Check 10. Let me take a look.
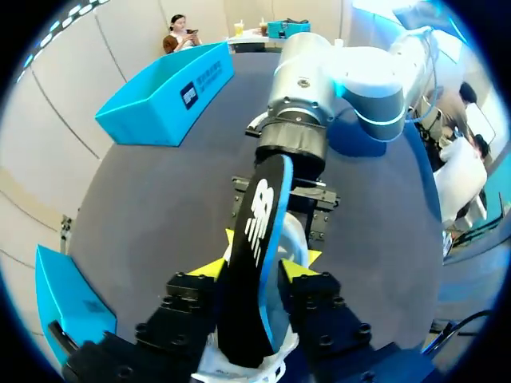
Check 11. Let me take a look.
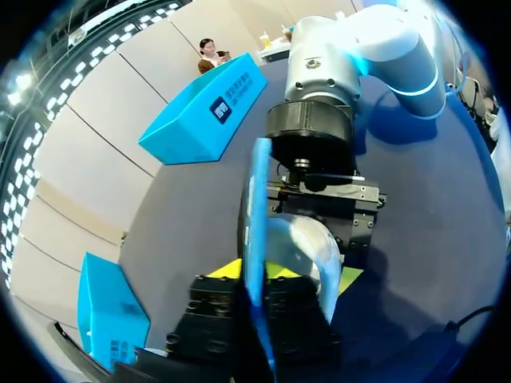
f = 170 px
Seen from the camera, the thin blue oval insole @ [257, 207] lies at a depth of 0.086m.
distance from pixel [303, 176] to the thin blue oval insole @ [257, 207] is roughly 0.086m
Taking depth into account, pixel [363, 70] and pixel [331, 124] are 0.162m apart.
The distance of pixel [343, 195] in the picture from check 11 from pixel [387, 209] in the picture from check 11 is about 0.098m.
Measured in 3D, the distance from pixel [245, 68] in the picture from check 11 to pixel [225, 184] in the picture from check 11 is 0.367m.
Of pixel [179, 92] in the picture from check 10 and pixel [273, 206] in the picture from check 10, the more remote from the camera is pixel [179, 92] in the picture from check 10.
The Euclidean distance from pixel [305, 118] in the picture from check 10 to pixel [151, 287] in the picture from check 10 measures 0.344m.
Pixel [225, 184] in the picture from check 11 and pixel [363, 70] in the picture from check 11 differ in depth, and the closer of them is pixel [363, 70] in the picture from check 11.
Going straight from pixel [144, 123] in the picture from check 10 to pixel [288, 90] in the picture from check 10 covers 0.298m.
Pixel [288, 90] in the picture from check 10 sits 0.174m from the camera.
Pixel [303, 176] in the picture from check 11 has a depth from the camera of 0.155m.
